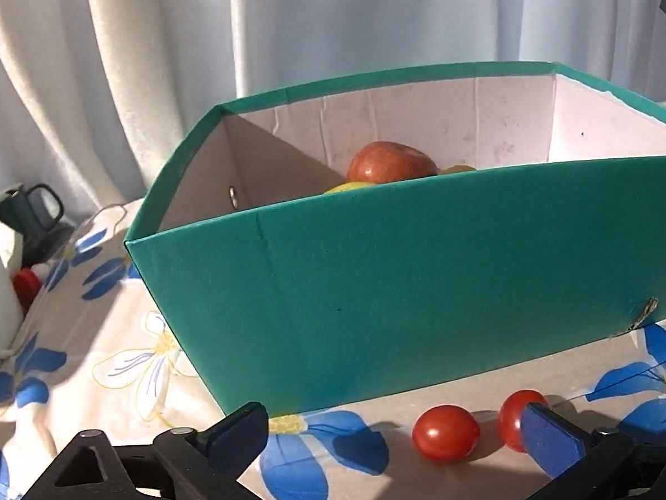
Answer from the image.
**Question:** Width across the small red tomato at pixel [445, 431], please. Measure in inches. Roughly is fine. Answer in JSON.
**Answer:** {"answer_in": 1}

**Question:** Depth to the red apple at pixel [383, 161], please. Measure in inches. Roughly is fine. Answer in JSON.
**Answer:** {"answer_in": 11}

**Question:** how far is the red apple at pixel [383, 161] from the teal box at pixel [299, 300] in real life
Measure in inches. Roughly is fine. Answer in JSON.
**Answer:** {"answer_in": 6}

